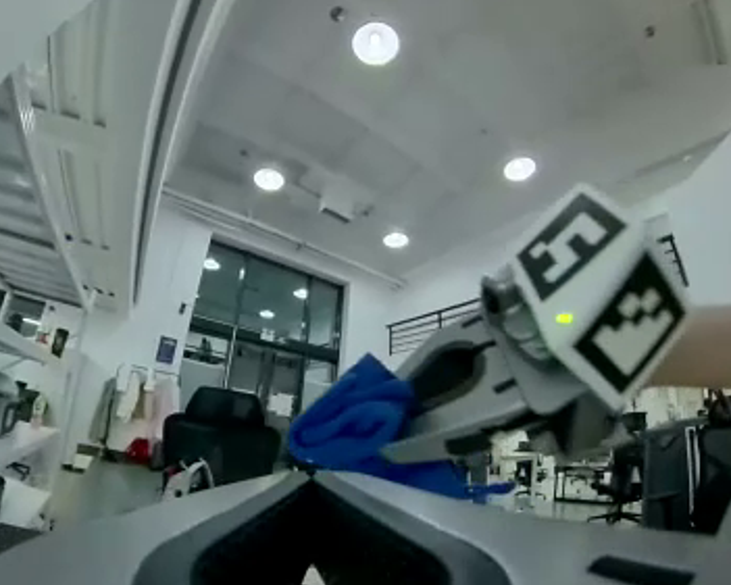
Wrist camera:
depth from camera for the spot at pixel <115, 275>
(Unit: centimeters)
296

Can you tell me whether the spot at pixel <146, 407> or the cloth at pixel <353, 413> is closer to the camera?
cloth at pixel <353, 413>

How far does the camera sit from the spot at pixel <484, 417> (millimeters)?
161

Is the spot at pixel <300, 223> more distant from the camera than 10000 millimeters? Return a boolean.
False

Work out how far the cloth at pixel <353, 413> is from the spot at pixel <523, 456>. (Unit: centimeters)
647

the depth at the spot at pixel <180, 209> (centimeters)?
523

